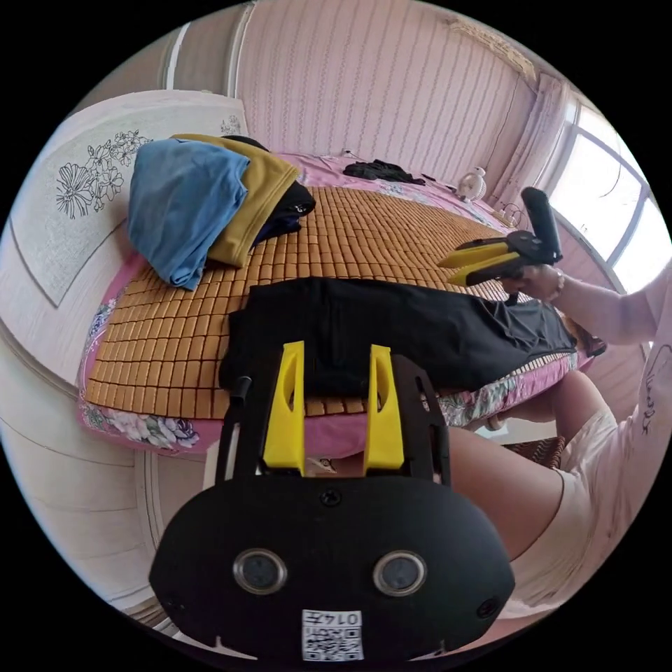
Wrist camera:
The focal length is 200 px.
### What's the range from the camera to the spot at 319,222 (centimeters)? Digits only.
54.9

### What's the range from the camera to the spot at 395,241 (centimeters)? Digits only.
55.1

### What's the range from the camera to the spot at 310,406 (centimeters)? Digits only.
27.5

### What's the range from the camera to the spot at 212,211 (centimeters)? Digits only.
28.2

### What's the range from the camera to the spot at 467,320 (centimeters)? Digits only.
39.3

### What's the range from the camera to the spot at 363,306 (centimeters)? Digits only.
36.3

